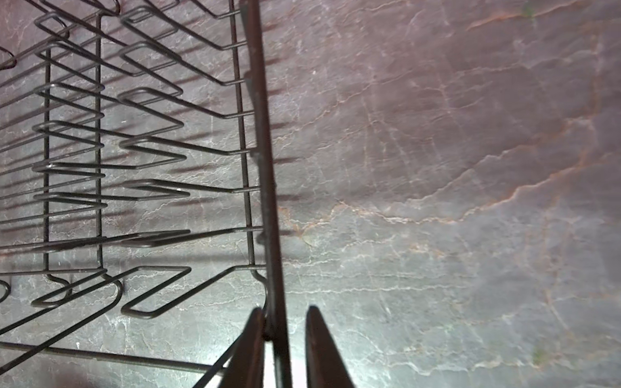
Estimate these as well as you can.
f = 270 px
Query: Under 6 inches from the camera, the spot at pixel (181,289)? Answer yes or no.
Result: no
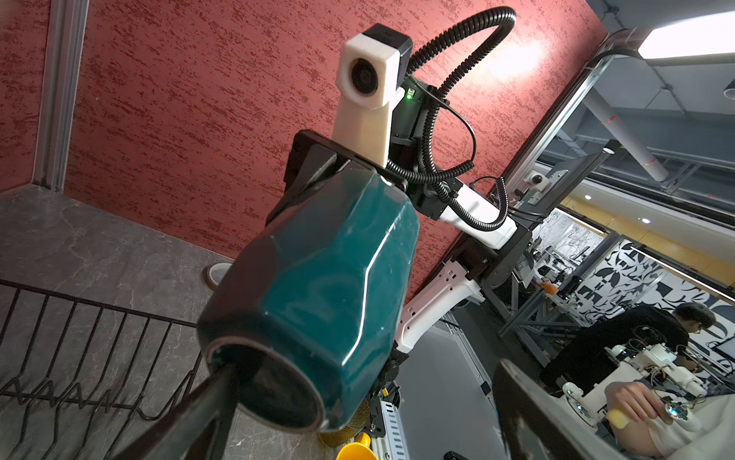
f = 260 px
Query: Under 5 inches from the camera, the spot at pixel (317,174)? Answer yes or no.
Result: no
